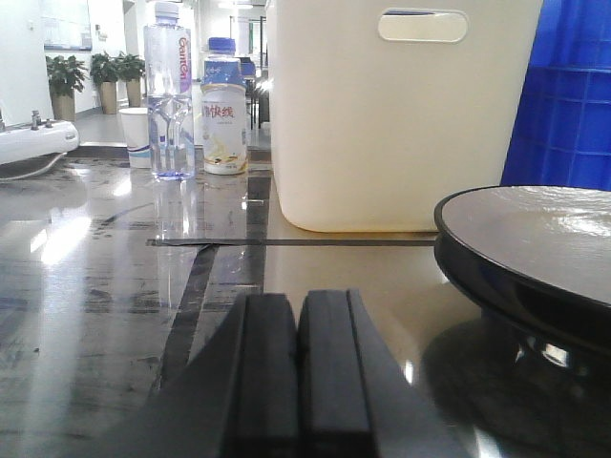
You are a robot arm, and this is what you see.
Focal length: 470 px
**Question:** Give me the range from the camera to pixel (477, 103).
**Answer:** Roughly 42.4 cm

**Question:** What's the length of the vector from pixel (413, 191) to pixel (305, 418)?
**Answer:** Roughly 39.5 cm

**Question:** For this image, is pixel (305, 418) less than 14 cm away from the camera?
**Answer:** Yes

**Question:** Can you tell how far pixel (180, 347) is from the camera?
**Answer:** Roughly 27.6 cm

